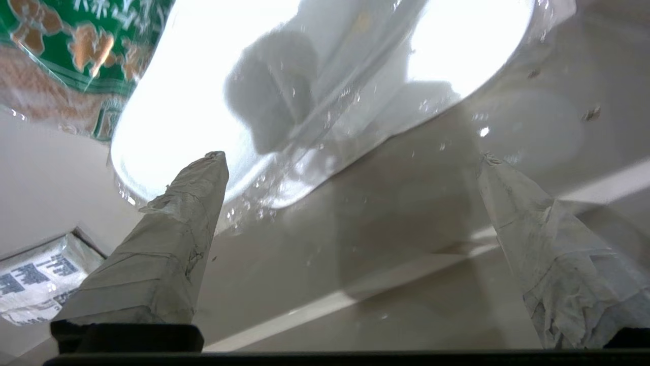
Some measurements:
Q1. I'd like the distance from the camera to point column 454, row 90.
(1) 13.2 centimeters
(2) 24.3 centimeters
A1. 2

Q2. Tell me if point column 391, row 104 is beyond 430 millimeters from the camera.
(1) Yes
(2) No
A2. 2

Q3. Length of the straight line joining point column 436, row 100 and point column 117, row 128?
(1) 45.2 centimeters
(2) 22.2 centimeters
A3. 2

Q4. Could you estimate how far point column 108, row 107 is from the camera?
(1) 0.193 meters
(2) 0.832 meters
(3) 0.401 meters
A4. 1

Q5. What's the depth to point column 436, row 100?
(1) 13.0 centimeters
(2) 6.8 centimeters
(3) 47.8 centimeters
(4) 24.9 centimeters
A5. 4

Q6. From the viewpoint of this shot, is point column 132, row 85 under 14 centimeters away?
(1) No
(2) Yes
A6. 1

